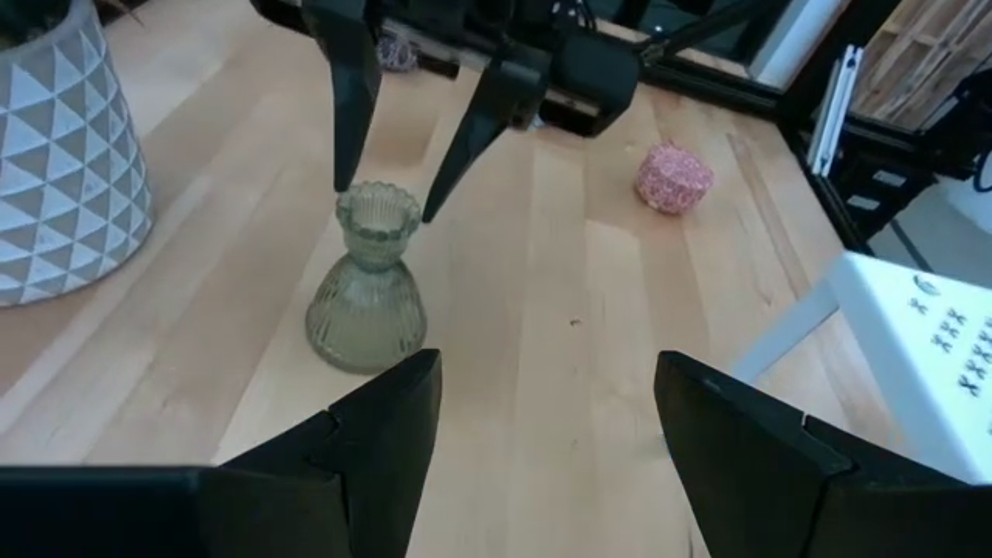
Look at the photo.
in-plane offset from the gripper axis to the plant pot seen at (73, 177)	20.9 cm left; 2.3 cm up
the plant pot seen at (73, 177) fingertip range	25.1 cm
